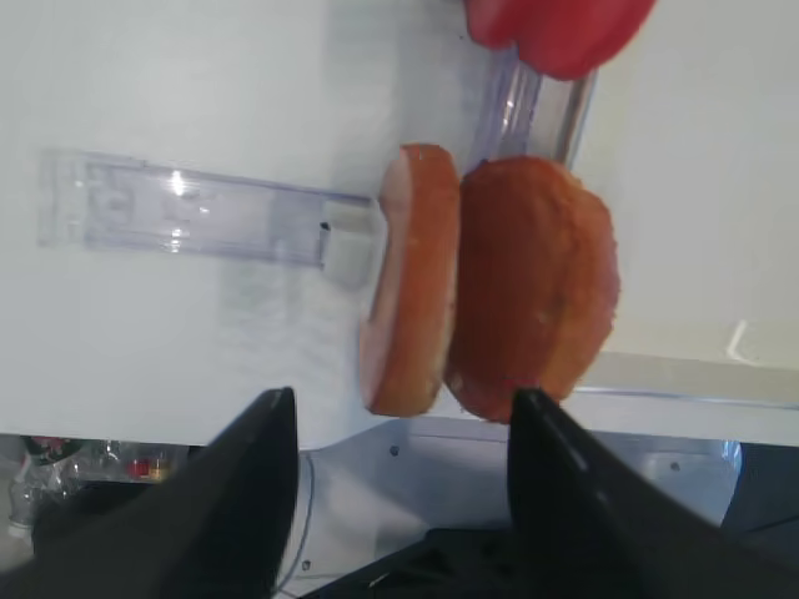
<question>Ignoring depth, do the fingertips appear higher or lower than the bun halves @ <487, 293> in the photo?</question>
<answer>lower</answer>
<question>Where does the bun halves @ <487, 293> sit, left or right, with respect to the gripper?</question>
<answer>right</answer>
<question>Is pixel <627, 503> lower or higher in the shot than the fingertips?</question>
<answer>lower</answer>
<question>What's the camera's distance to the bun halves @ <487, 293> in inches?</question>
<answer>8.5 in</answer>
